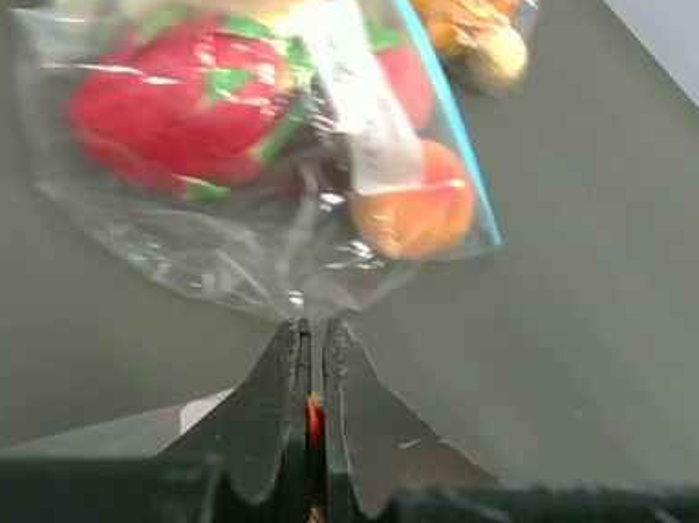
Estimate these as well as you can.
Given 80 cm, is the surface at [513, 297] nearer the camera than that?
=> yes
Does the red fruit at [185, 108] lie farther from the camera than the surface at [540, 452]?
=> no
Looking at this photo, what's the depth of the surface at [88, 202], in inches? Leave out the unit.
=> 15
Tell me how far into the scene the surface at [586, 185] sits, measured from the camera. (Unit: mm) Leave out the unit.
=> 564
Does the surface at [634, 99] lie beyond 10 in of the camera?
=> yes
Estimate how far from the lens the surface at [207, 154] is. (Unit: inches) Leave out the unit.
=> 14
